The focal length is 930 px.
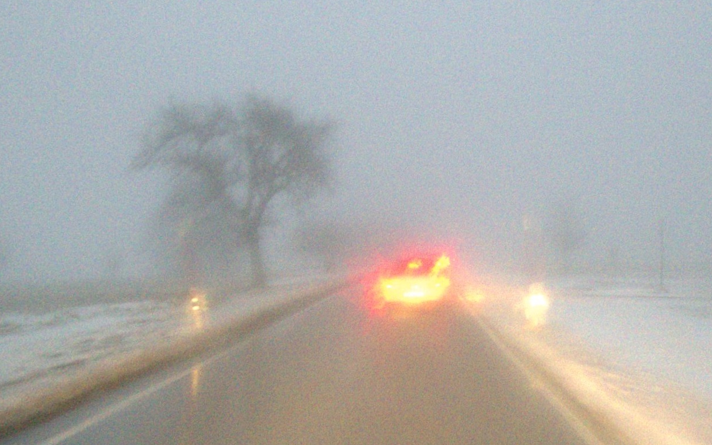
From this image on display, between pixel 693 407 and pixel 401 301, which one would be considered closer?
pixel 693 407

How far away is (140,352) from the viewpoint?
1400 cm

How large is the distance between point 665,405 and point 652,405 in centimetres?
14

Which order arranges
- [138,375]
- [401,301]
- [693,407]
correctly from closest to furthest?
[693,407], [138,375], [401,301]

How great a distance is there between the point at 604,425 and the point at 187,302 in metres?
22.3

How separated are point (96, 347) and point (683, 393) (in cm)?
1007

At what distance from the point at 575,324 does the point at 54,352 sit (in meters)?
10.9

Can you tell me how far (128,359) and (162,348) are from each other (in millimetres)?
1041

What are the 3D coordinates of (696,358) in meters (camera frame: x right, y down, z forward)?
(5.16, 1.97, 13.78)

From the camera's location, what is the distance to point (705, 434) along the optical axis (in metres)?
7.63

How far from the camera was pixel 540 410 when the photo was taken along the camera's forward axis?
915cm

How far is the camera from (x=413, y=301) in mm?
23861

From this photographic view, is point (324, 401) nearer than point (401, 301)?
Yes

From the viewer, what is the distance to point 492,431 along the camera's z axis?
8165 mm

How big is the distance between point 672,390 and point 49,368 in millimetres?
8205

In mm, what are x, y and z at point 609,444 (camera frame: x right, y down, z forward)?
(2079, 1739, 7496)

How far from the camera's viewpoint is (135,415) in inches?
364

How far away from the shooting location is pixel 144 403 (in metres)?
9.87

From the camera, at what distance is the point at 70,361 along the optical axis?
542 inches

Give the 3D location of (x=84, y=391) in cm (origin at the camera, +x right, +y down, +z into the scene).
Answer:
(-293, 175, 1036)

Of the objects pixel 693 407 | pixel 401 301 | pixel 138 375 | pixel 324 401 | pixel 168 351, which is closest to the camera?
pixel 693 407

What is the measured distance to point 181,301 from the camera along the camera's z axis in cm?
2987

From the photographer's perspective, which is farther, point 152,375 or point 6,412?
point 152,375
